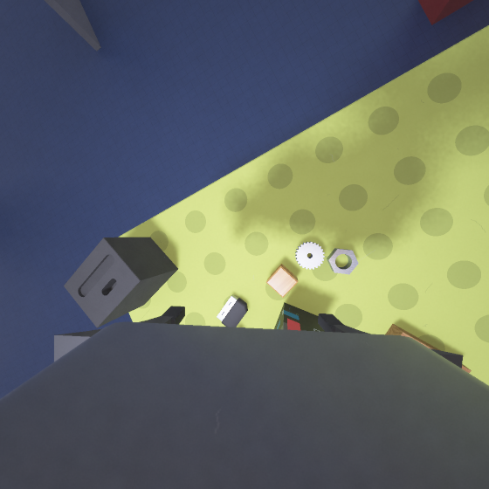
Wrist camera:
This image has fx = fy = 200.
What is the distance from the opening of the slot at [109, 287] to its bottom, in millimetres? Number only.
12
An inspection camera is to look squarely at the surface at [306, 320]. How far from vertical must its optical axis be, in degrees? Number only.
90
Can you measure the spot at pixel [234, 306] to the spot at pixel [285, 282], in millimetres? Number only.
71
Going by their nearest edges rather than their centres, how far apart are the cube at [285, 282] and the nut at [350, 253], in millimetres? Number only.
38
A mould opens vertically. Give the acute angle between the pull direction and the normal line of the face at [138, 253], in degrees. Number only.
90
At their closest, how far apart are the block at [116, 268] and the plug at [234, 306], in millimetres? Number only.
78
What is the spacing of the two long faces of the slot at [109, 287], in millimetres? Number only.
8
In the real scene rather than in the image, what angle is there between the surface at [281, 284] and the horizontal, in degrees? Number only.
0
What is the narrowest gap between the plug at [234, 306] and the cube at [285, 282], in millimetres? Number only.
40
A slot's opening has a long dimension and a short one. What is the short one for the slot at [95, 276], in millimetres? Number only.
12
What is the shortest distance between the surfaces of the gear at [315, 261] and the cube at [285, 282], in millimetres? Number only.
13
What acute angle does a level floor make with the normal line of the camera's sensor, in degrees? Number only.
78
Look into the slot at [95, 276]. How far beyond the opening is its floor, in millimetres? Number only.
3
